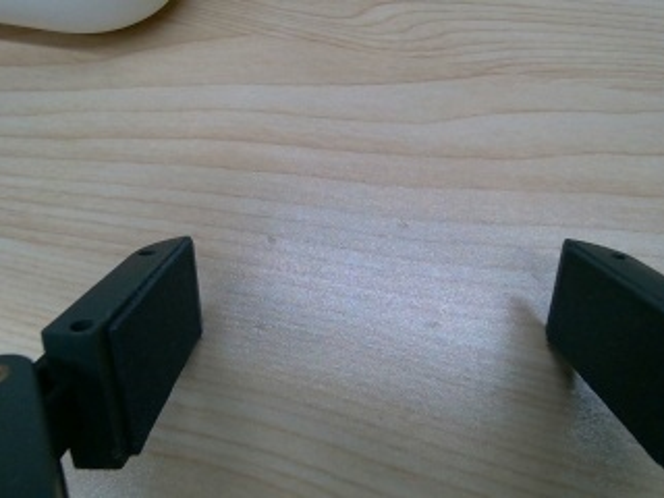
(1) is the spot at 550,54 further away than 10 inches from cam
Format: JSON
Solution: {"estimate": false}
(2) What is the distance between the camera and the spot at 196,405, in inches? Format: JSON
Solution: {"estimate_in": 4}
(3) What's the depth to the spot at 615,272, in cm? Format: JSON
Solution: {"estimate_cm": 7}
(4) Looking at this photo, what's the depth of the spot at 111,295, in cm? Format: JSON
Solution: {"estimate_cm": 7}
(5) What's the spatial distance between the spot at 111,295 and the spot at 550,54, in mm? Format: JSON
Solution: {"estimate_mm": 143}
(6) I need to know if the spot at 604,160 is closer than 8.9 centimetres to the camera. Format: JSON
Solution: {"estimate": false}
